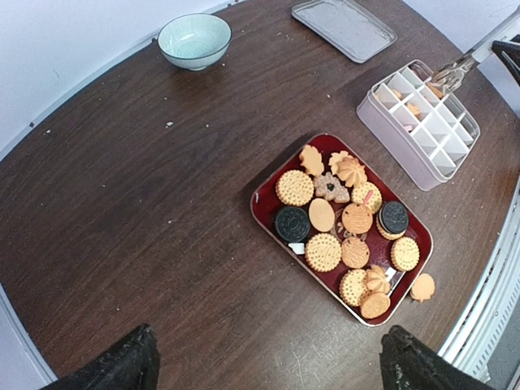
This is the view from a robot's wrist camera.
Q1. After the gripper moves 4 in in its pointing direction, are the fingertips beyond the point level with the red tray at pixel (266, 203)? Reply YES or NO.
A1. NO

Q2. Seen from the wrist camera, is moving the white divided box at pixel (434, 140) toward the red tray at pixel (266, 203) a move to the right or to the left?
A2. left

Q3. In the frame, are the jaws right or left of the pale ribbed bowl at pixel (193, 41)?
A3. right

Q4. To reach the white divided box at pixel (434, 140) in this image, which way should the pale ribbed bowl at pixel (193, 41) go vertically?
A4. down

